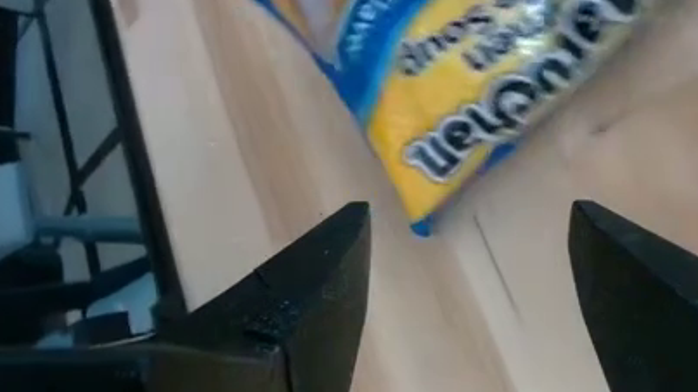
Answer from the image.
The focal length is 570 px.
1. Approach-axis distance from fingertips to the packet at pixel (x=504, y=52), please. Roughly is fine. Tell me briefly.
The axial distance from the jaws to the packet at pixel (x=504, y=52) is 4 cm.
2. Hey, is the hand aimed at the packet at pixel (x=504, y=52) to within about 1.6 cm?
no
